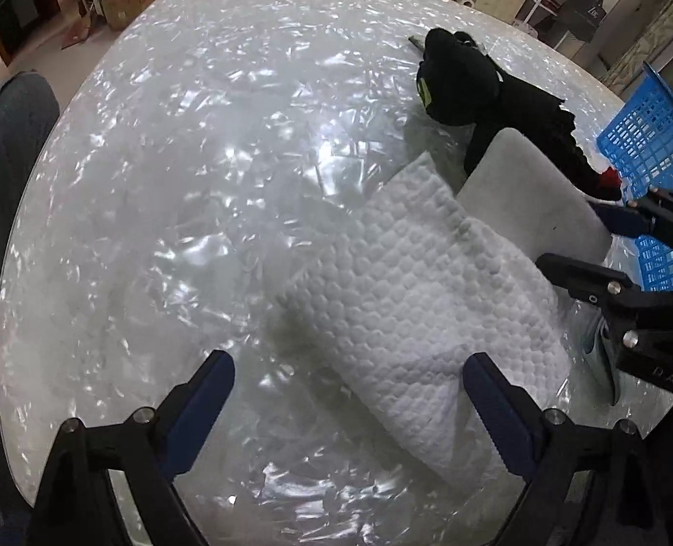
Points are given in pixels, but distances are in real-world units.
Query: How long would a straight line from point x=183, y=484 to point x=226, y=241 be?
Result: Somewhere around 4.7 in.
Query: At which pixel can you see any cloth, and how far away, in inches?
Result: x=421, y=313, 4.1 in
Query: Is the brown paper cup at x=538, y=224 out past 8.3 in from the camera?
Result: The camera can't see the brown paper cup from here.
